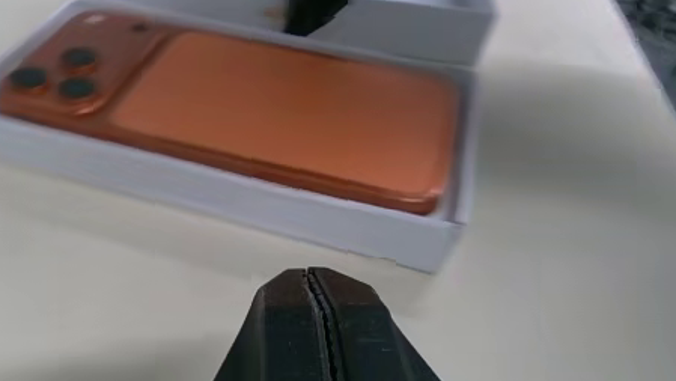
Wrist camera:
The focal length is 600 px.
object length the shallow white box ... 6.7 inches
